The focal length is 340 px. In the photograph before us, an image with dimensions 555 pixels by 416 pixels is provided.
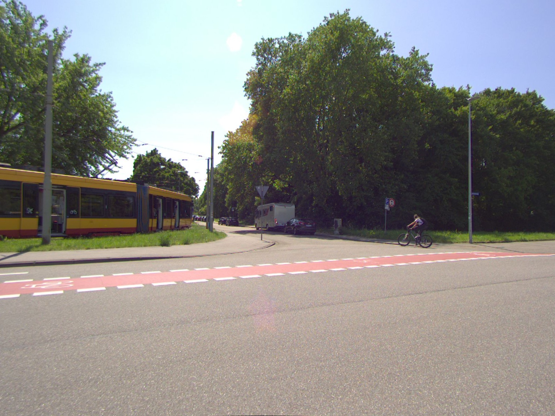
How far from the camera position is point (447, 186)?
34282mm

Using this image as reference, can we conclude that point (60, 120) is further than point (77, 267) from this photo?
Yes

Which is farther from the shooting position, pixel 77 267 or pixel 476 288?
pixel 77 267

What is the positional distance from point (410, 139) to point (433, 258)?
23281 mm

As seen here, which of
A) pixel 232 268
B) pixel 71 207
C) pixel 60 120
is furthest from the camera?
pixel 60 120

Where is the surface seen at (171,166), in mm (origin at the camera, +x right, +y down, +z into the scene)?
(-23145, -8677, 73650)

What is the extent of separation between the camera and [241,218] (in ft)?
198

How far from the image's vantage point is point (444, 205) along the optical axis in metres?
34.0

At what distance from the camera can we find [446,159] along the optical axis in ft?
112

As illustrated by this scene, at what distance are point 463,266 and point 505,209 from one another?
39419 millimetres

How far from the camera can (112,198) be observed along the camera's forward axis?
22.0 meters

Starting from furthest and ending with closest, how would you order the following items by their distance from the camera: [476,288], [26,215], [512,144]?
[512,144], [26,215], [476,288]

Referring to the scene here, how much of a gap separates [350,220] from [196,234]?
61.7ft

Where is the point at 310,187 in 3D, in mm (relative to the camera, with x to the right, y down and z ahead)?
(3353, -2091, 35414)

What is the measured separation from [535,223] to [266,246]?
1628 inches

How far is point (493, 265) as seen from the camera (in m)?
10.7

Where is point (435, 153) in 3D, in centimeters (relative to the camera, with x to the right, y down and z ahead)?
(1561, -516, 3453)

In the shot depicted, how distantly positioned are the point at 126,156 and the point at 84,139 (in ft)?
29.4

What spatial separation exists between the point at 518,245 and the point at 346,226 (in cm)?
1524

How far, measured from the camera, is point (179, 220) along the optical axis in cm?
2954

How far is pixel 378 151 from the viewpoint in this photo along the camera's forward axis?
104ft

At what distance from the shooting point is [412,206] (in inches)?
1376

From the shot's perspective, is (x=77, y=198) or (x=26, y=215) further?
(x=77, y=198)
